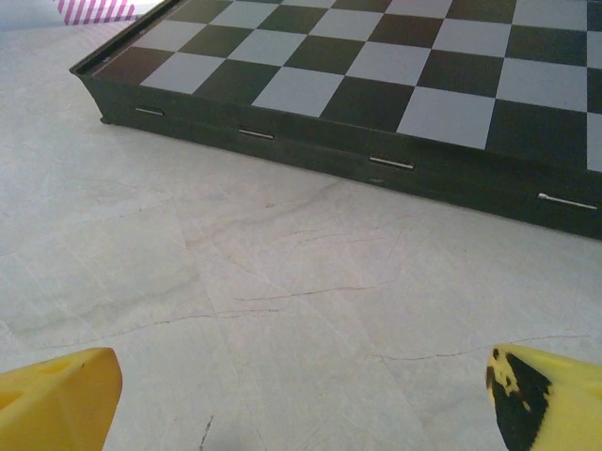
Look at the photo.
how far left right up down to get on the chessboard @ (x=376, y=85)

4.2 cm to the right; 5.3 cm up

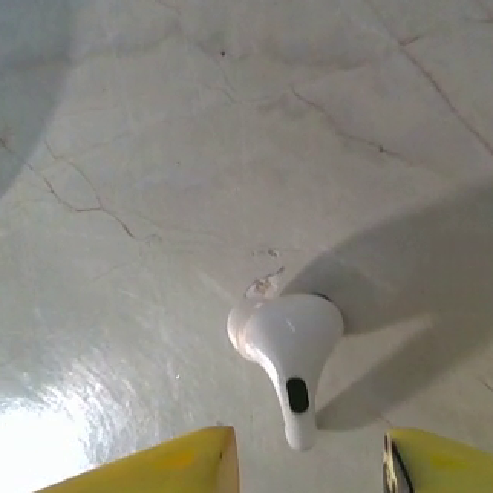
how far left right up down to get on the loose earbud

0.4 cm to the left; 1.1 cm up

